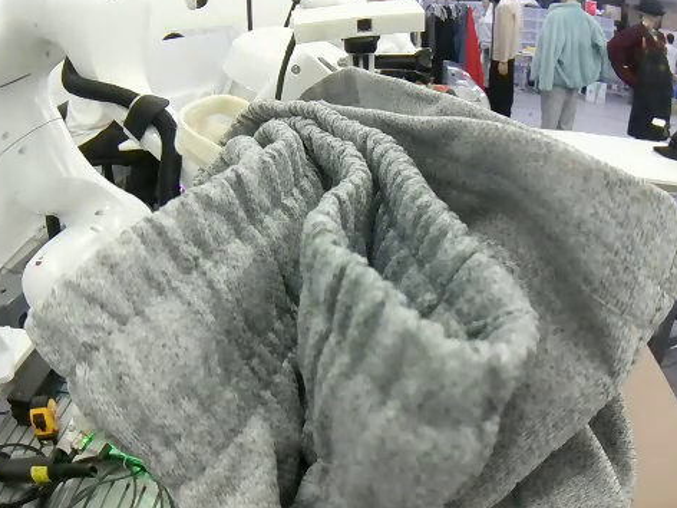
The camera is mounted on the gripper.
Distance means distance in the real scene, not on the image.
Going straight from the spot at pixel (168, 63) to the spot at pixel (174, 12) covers 0.6 metres.
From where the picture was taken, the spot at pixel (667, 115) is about 3.3 metres away.
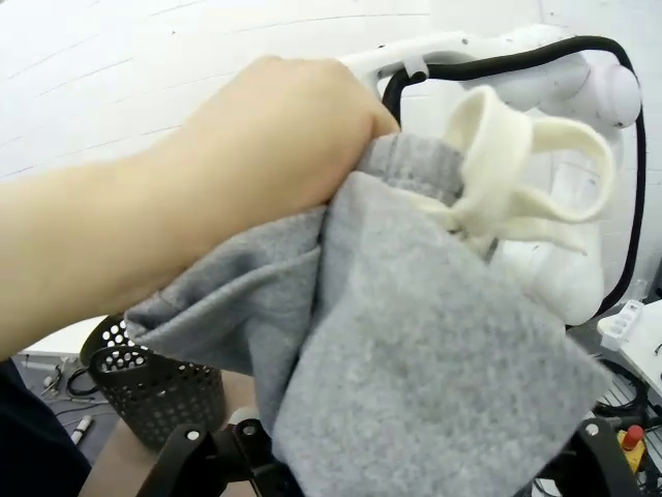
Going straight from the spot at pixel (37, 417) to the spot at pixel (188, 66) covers 1.4 metres.
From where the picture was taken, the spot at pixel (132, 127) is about 1.5 metres away.
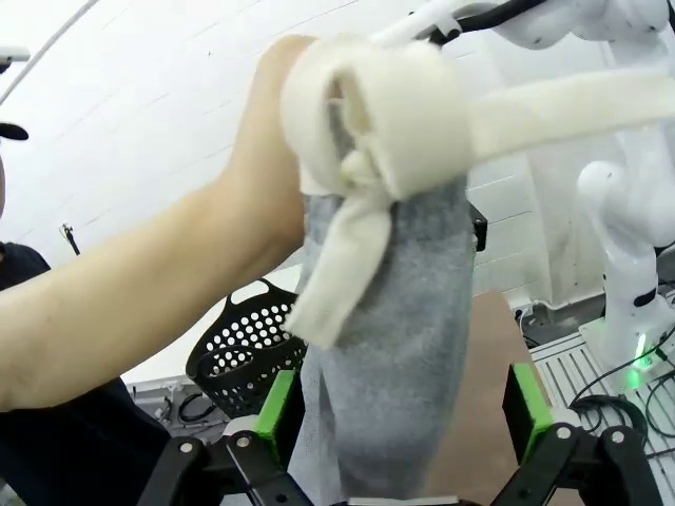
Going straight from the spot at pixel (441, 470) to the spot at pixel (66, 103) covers 2.3 metres.
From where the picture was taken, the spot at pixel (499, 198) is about 1.6 metres away.
